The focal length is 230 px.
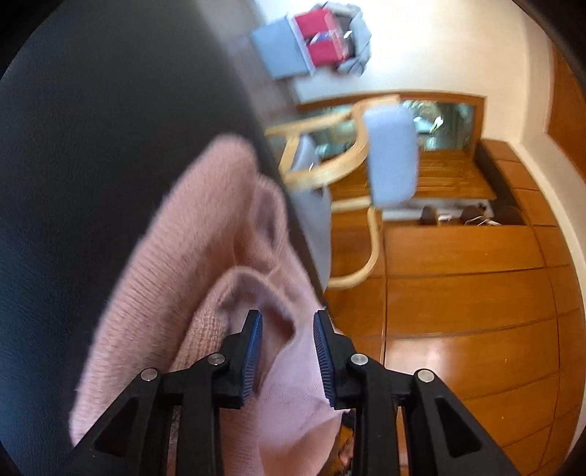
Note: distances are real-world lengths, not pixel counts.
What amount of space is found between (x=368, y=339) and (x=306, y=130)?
1.077 meters

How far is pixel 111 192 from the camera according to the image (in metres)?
0.071

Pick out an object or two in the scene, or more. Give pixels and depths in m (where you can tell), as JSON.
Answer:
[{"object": "pink knitted sweater", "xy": [190, 249], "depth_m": 0.103}, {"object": "red box", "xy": [324, 44]}, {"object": "chair", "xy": [390, 157], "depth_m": 0.746}]

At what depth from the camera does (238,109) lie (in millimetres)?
163

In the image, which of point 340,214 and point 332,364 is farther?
point 340,214

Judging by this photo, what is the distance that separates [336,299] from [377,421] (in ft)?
4.310

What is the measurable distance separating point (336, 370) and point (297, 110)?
7.900 feet

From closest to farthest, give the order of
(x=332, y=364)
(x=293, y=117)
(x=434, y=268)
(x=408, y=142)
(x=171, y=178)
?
(x=332, y=364), (x=171, y=178), (x=408, y=142), (x=434, y=268), (x=293, y=117)

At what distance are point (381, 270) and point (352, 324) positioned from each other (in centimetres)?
38.7

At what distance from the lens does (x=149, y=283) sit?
0.082 metres

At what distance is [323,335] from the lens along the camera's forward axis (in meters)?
0.099

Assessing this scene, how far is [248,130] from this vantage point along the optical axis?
0.587ft

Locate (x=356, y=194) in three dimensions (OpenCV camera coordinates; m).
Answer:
(0.632, -0.558, 1.958)

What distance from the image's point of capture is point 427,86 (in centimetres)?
136.2

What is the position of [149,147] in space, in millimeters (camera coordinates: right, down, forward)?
(-70, -54, 88)

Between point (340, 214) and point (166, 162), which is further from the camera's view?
point (340, 214)

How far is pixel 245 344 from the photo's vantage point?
0.286 feet

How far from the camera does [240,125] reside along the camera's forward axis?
167 mm
